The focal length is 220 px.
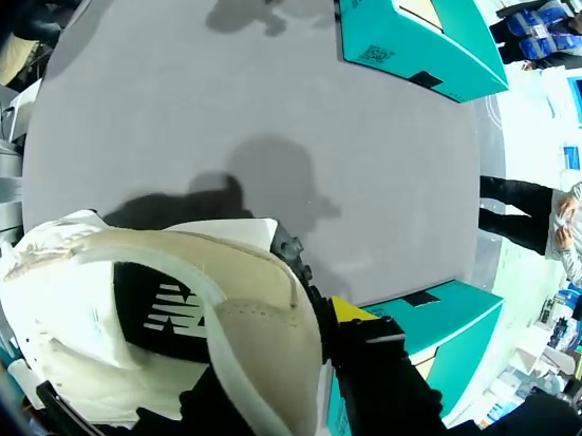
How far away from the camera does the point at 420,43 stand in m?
0.19

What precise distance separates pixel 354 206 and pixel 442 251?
226 millimetres

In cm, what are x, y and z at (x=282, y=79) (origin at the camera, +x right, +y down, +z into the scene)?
(-1.5, -19.1, 26.9)

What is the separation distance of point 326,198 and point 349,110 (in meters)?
0.14

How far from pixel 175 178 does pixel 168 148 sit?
0.138 feet

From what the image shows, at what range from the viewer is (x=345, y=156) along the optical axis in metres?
0.30

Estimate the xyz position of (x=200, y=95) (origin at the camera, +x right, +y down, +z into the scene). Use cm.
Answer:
(-12.4, -16.1, 24.9)

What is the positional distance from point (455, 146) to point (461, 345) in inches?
17.36

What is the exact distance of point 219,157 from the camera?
266 millimetres

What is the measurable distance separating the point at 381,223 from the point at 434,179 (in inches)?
5.61

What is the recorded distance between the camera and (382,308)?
318 millimetres

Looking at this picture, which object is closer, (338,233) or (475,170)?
(338,233)

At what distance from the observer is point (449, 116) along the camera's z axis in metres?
0.34

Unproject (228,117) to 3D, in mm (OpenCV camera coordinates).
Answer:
(-82, -129, 262)

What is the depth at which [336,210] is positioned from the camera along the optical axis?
30.6cm

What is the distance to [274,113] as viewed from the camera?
0.27m

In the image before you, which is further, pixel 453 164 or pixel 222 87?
pixel 453 164

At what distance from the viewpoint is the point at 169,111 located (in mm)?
243

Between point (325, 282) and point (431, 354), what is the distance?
38.8cm

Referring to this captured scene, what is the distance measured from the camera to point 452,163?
1.139ft

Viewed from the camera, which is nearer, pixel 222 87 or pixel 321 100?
pixel 222 87
